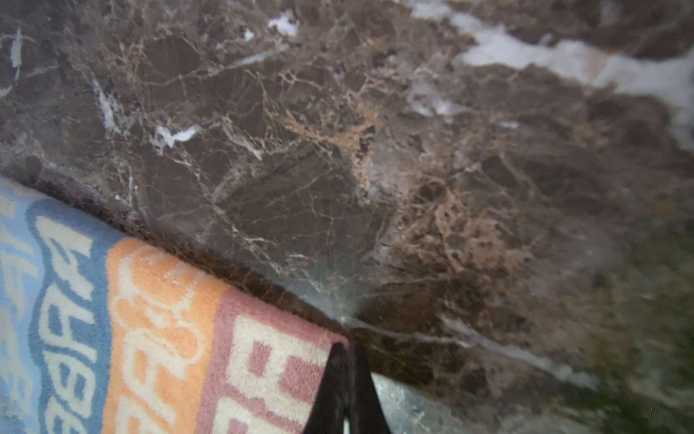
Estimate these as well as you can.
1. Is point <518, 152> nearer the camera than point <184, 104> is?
Yes.
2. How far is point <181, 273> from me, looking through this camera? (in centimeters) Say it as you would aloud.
Eleven centimetres.
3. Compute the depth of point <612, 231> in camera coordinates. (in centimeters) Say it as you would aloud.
Seven centimetres.
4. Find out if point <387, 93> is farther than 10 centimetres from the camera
No.
